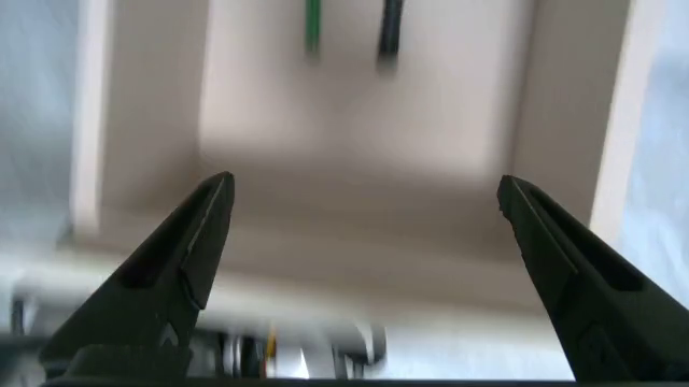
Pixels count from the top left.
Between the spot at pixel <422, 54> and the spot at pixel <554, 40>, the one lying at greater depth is the spot at pixel <422, 54>.
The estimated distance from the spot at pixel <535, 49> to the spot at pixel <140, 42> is 34.6 centimeters.
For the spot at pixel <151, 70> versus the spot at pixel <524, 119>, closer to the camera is the spot at pixel <151, 70>.
